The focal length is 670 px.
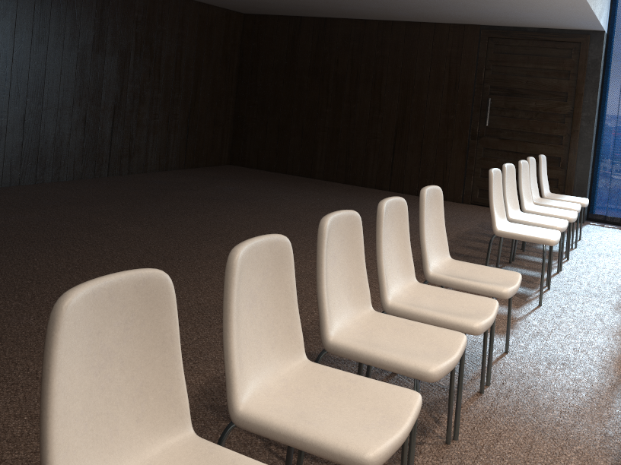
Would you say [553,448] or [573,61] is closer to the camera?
[553,448]

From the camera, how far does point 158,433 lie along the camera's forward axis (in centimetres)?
176

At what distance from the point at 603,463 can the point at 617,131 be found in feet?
21.2

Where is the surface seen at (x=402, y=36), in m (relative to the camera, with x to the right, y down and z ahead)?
(1.31, -2.76, 9.15)

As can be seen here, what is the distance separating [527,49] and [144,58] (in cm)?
507

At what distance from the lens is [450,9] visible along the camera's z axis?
7.45 meters

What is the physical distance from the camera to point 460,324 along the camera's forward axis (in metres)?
2.85

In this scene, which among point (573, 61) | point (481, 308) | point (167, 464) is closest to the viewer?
point (167, 464)

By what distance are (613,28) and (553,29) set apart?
0.74m

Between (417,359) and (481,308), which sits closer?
(417,359)

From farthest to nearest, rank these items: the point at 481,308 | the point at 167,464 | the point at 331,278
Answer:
the point at 481,308 → the point at 331,278 → the point at 167,464

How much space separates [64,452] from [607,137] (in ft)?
27.0

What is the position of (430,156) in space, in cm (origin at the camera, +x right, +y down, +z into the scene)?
(167, -106, 924)

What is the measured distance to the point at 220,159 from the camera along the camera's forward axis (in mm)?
10600

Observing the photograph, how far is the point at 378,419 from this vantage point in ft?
6.63

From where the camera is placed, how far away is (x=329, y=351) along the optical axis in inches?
99.2

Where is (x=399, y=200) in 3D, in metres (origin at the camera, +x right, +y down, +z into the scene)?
(0.43, -0.15, 3.21)

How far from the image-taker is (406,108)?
366 inches

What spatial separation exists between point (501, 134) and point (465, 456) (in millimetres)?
6668

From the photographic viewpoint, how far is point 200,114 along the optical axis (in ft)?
32.5

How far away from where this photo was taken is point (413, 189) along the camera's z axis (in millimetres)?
9431

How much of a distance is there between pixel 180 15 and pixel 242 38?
154 centimetres

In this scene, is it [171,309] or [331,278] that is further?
[331,278]
